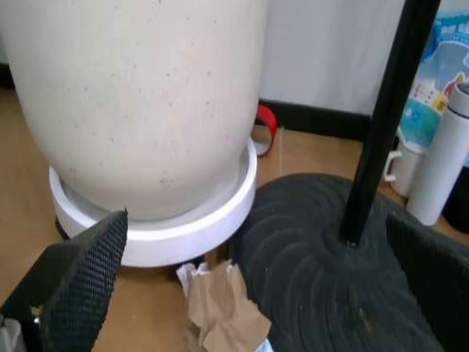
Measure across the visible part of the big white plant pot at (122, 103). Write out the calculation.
Physical size ~ 33.4 cm
Edges: (21, 103), (257, 103)
Size in the image = 257 - 21 = 236 px
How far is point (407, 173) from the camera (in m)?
0.69
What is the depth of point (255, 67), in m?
0.43
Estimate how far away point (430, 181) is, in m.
0.62
